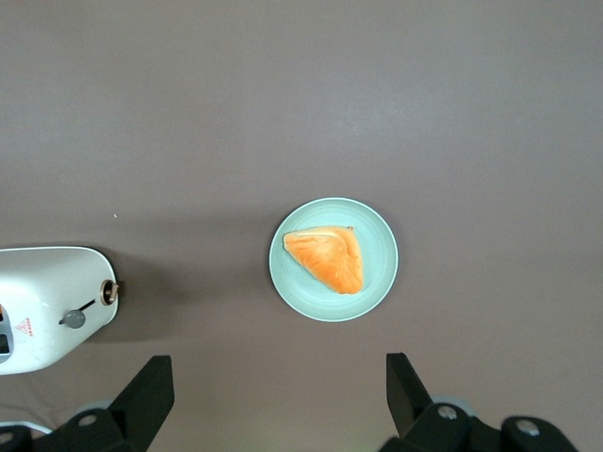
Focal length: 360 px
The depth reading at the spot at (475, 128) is fifty-five centimetres.
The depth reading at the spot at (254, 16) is fifty-two centimetres.
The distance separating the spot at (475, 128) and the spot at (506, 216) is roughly fifteen centimetres.
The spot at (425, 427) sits nine centimetres from the camera.
